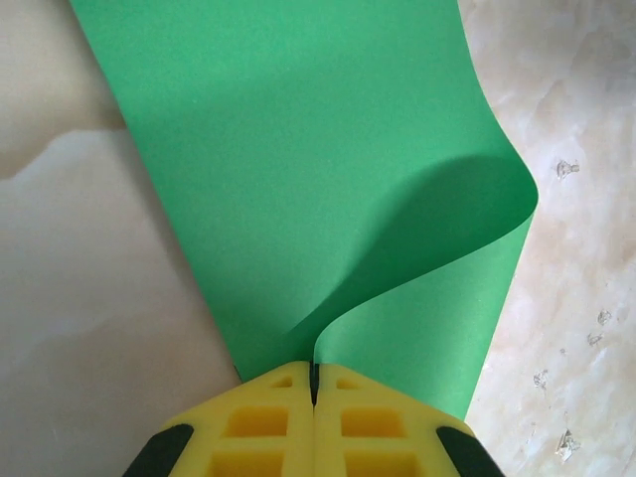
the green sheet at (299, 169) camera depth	8.8 centimetres
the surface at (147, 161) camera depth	7.3 centimetres
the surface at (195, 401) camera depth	8.3 centimetres
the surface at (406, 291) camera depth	9.9 centimetres
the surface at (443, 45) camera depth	10.6 centimetres
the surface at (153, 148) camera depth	7.3 centimetres
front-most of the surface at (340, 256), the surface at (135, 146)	The surface at (135, 146)
